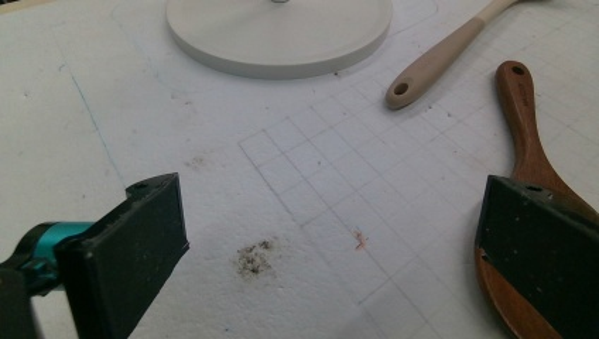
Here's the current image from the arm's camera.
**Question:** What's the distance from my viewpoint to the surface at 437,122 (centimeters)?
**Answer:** ~21.5 cm

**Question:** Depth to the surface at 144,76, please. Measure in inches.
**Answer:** ~9.4 in

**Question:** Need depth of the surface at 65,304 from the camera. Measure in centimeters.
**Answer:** ~14.1 cm

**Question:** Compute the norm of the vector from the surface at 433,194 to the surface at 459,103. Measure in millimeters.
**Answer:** ~87 mm

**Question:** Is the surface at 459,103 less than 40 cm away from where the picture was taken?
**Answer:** yes

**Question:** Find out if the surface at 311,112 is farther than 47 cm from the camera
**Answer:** no

